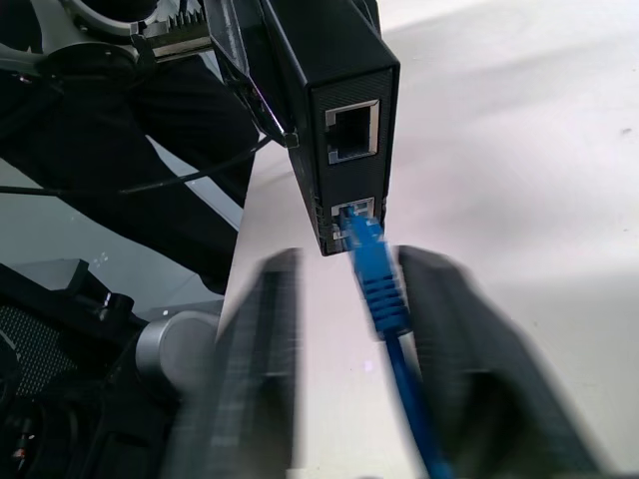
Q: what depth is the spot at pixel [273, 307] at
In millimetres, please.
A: 73 mm.
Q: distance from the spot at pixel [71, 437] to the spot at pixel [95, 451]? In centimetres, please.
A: 2.4 cm.
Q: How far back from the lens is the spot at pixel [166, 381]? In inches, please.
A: 15.4 in.
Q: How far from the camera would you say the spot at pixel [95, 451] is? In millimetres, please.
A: 311 mm.
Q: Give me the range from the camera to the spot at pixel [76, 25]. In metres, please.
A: 0.208 m.
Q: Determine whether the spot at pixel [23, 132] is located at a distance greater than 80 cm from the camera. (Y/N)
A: N.
